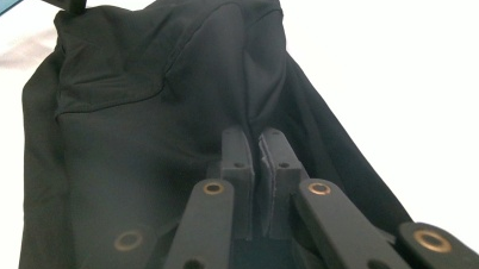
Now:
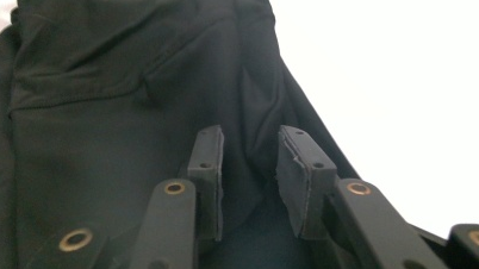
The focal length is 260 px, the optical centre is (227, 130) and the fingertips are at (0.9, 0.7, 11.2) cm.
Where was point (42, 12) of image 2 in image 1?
[78, 34]
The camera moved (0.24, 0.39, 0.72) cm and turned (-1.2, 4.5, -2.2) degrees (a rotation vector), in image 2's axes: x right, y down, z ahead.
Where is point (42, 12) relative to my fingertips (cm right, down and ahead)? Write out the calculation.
Same point in image 1: (78, 34)
Lens distortion: small
Without the rotation = (78, 34) rotated by (1.2, -4.5, 2.2) degrees = (52, 16)
Shift in x = 52 - 42 = 10 px
Pixels from centre = 52 - 227 = -175 px
Depth = (focal length * move right - pixels from centre * move ahead) / shift = (260 * 0.24 - (-175) * 0.72) / 10 = (62.4 - (-126)) / 10 = 188.4 / 10 = 18.8 cm
Right of the camera ≈ -13.5 cm
Down from the camera ≈ -8.7 cm
From the fingertips = (right, down, depth) - fingertips = (-13.5, -8.7, 18.8) - (0.9, 0.7, 11.2) = (-14.4, -9.4, 7.6) cm
Between the fingers? no
